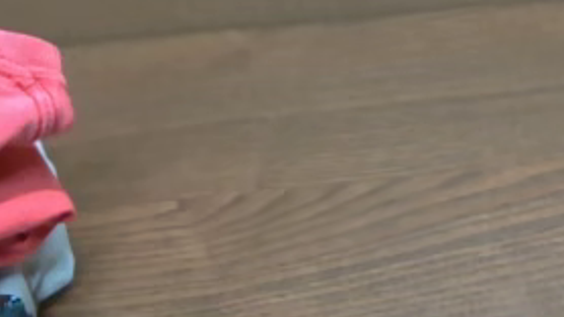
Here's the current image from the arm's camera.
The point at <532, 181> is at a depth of 14.9 inches.
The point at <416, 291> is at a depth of 12.8 inches.
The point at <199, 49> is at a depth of 23.2 inches.
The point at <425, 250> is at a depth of 13.6 inches.
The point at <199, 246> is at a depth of 14.7 inches.
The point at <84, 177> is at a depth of 17.5 inches.
